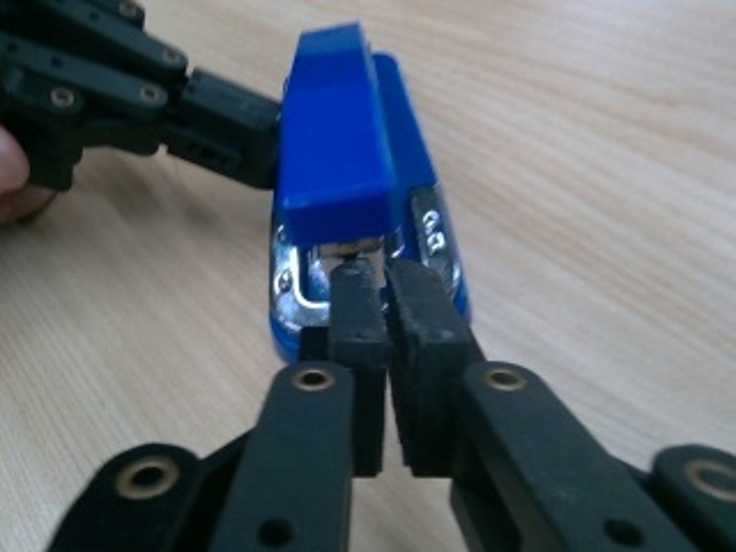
As far as I can tell, pixel [631, 525] is 4.8 cm from the camera.
As far as I can tell, pixel [217, 267] is 16.9 cm from the camera.
As far as I can tell, pixel [401, 325] is 8.1 cm from the camera.
As far as I can tell, pixel [196, 399] is 14.3 cm from the camera.
As far as I can tell, pixel [123, 157] is 21.0 cm from the camera.
As far as I can tell, pixel [564, 146] is 17.9 cm from the camera.
Measured in 3D, the distance from pixel [123, 157] to pixel [401, 325] is 18.0 cm.
The z-distance from the camera to pixel [281, 297] is 13.9 cm.
